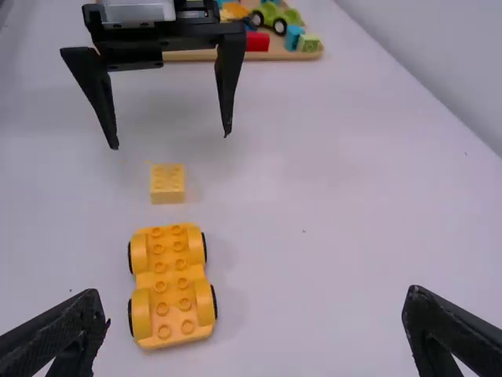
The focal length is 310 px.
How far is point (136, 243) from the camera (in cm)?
24.0
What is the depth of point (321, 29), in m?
0.632
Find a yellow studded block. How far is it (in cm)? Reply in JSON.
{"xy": [168, 176], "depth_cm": 30.1}
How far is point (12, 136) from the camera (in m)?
0.330
